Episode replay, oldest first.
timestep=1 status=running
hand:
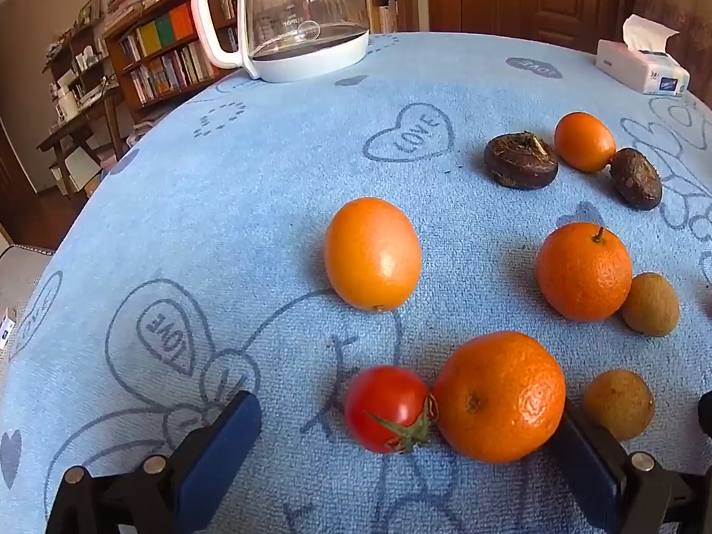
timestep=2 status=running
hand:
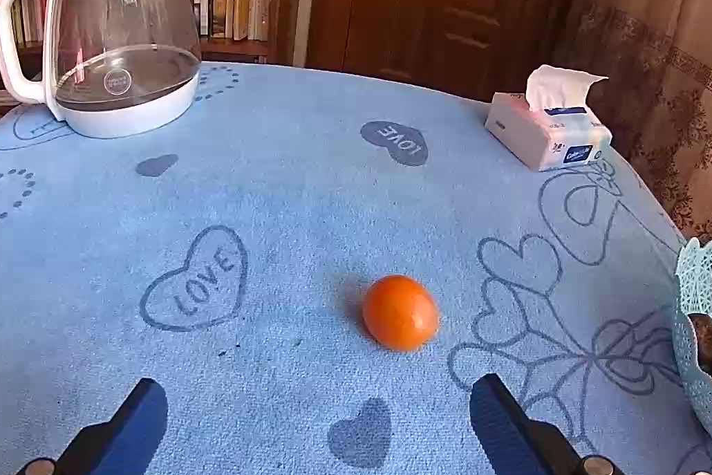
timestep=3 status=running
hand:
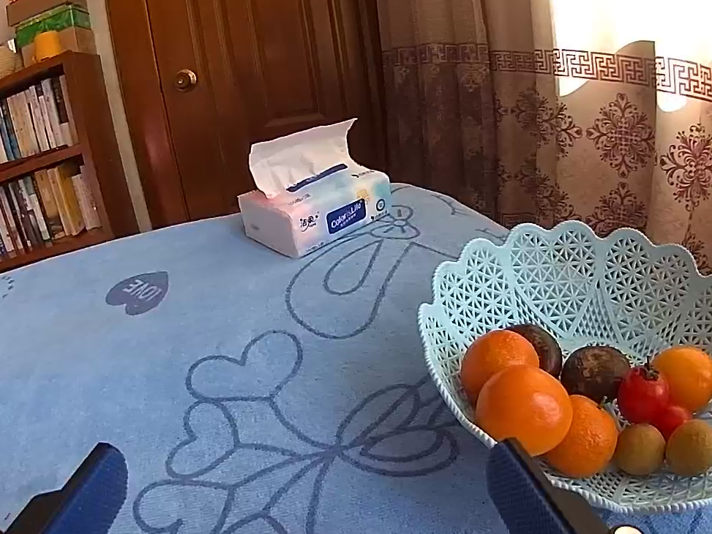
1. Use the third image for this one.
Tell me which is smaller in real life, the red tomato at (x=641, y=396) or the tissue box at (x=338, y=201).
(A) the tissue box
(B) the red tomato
B
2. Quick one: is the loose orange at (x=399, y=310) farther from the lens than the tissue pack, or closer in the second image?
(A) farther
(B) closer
B
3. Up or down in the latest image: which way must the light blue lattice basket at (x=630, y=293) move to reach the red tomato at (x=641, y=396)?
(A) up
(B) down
B
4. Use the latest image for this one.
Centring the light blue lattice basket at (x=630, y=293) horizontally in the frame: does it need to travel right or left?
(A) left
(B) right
A
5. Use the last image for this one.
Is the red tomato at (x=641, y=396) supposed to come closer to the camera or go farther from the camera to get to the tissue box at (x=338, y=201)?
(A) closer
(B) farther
B
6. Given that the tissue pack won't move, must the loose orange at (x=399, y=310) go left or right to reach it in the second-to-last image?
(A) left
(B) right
B
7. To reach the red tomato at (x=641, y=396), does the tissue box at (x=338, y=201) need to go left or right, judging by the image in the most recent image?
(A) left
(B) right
B
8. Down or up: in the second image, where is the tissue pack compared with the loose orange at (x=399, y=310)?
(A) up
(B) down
A
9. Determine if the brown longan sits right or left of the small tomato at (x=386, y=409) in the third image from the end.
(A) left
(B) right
B
